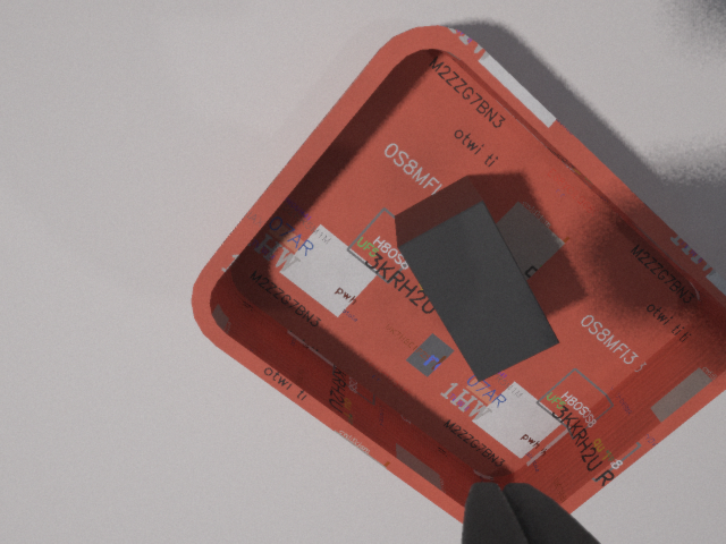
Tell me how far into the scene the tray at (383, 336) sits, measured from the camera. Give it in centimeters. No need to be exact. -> 25 centimeters.
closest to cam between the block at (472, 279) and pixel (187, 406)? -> The block at (472, 279).
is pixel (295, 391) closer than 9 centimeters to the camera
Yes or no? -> No.
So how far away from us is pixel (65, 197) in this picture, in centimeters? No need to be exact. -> 24 centimeters.
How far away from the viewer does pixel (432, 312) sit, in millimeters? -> 246 millimeters.
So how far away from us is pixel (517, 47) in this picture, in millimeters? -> 213 millimeters.
